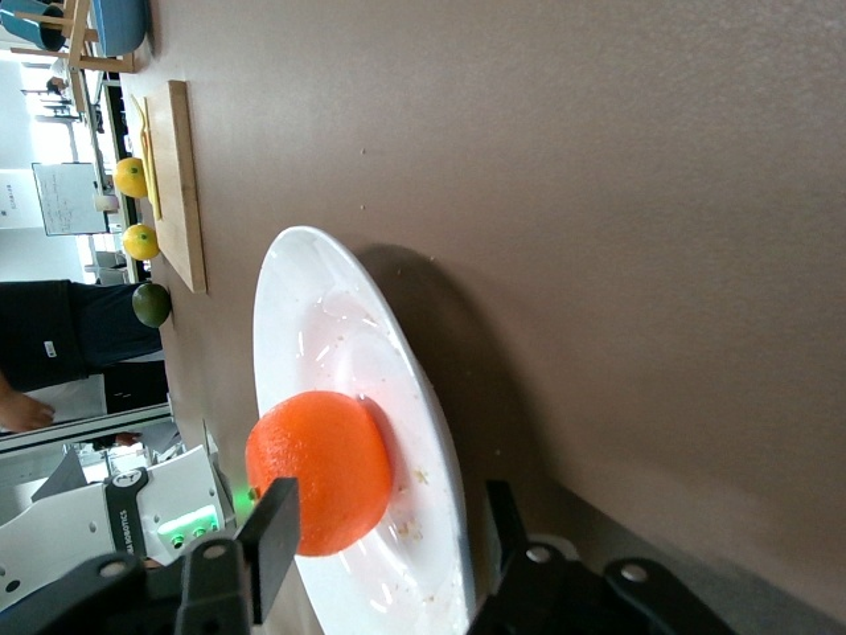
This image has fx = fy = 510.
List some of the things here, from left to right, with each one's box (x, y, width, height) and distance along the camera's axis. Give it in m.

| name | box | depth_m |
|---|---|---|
| wooden rack | [11, 0, 124, 73] | 0.828 |
| yellow lemon | [114, 157, 34, 41] | 0.846 |
| yellow lemon | [122, 224, 38, 37] | 0.938 |
| yellow knife | [131, 95, 30, 126] | 0.769 |
| green avocado | [132, 283, 40, 45] | 0.967 |
| wooden cutting board | [145, 81, 61, 211] | 0.644 |
| orange fruit | [246, 390, 145, 166] | 0.221 |
| white plate | [254, 226, 221, 409] | 0.261 |

